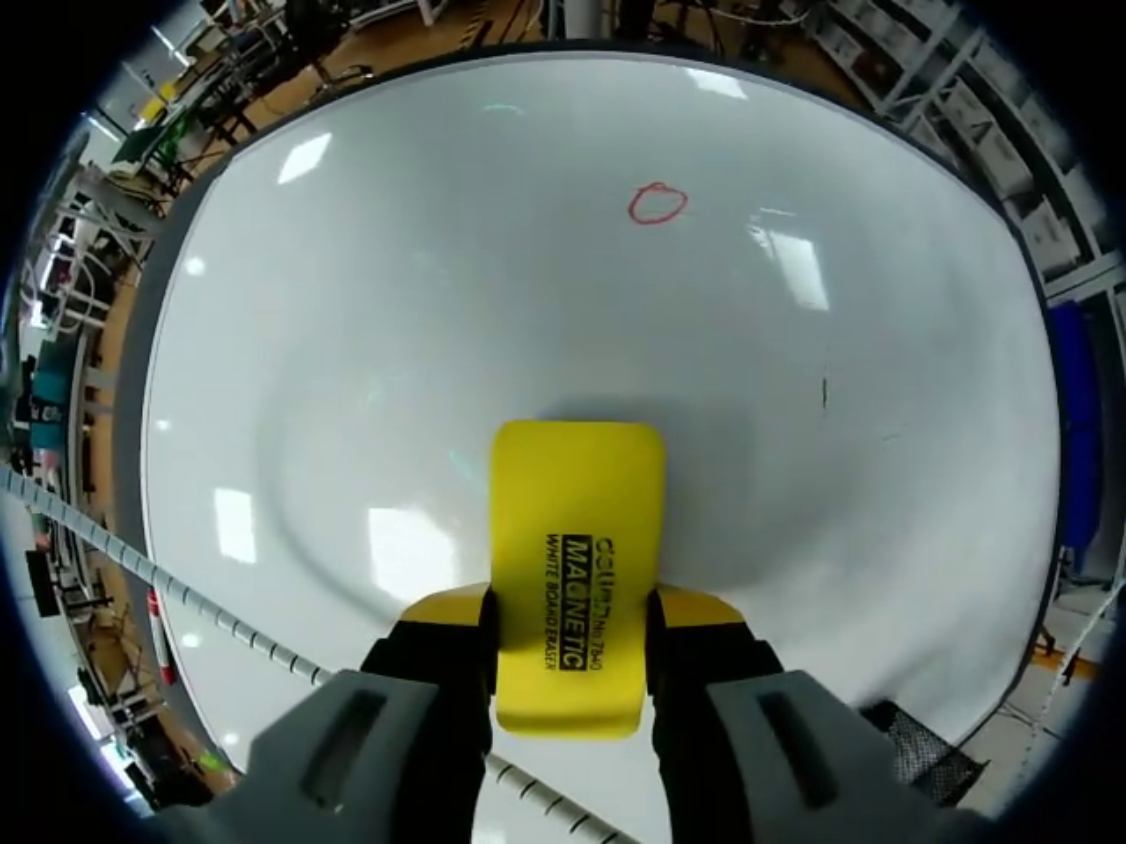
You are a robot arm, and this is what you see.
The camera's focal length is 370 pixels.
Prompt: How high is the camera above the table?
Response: The camera is at 12.9 cm.

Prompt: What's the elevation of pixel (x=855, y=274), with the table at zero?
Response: Its height is 0.0 cm.

